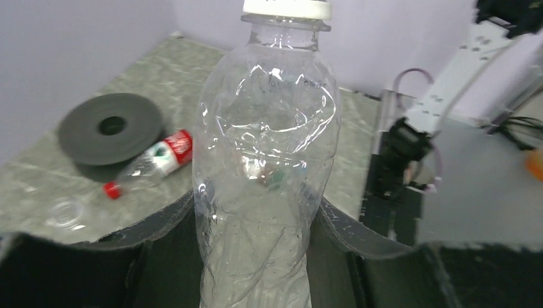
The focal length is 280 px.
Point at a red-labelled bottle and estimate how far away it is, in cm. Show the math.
Pixel: (168, 155)
Edge pixels: (141, 154), (160, 181)
Size in pixels = √((160 − 141)² + (181 − 154)²) = 33 px
Physical size ≈ 6.6 cm
Distance = focal length × physical size ÷ size in pixels = 280 × 6.6 ÷ 33 = 56.0 cm
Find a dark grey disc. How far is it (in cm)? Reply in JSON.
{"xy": [112, 126], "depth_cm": 58.1}
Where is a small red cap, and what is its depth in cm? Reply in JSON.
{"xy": [112, 188], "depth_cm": 51.7}
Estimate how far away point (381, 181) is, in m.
0.61
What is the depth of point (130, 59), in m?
0.79
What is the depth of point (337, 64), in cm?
83.0
